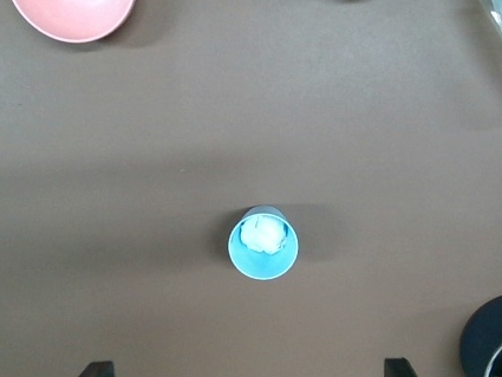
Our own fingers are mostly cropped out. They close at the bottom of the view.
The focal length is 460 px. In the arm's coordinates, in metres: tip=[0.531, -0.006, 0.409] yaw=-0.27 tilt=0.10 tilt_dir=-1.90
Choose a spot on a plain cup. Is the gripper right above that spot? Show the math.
Plain cup: pixel (256, 265)
Going straight down, the gripper lands at: (270, 177)
Offset right in the picture ≈ -0.017 m
Offset up in the picture ≈ -0.095 m
Picture right, in the arm's axes = (cos(yaw), sin(yaw)) = (cos(-0.27), sin(-0.27)) = (0.964, -0.267)
Picture up, in the arm's axes = (-sin(yaw), cos(yaw)) = (0.267, 0.964)
Move = offset right × picture right + offset up × picture up = -0.017 × (0.964, -0.267) + (-0.095) × (0.267, 0.964) = (-0.042, -0.087) m
Target = tip + move = (0.531, -0.006) + (-0.042, -0.087) = (0.489, -0.093) m
Length of the move = √((-0.042)² + (-0.087)²) = 0.097 m
Lined up (within 0.02 m)? 0.097 ≥ 0.02, so no
